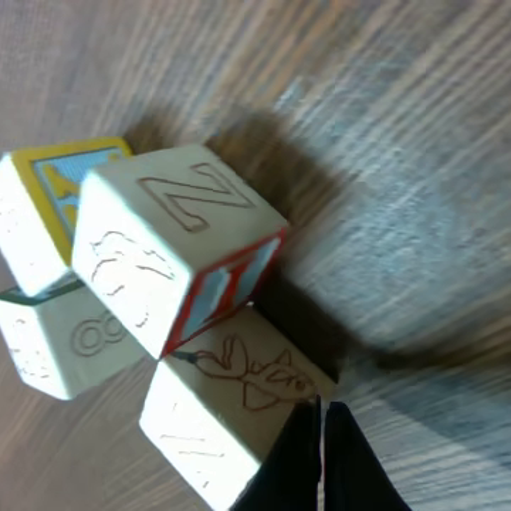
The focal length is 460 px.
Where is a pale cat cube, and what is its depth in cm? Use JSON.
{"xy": [179, 236], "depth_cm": 8.3}
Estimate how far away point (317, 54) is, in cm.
8.5
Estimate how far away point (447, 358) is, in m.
0.09
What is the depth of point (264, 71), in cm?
9.2
